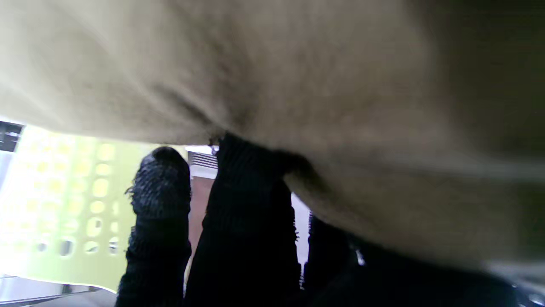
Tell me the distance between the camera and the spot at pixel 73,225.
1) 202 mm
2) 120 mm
1
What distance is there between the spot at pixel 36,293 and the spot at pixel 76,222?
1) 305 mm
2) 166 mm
1
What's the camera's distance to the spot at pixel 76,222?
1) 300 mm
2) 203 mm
2
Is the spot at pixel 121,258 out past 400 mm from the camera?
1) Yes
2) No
2
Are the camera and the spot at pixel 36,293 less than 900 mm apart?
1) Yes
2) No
1
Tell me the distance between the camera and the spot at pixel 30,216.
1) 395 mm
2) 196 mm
2
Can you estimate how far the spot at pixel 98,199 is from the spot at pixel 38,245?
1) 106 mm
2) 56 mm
2
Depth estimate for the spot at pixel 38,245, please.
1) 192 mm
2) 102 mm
1
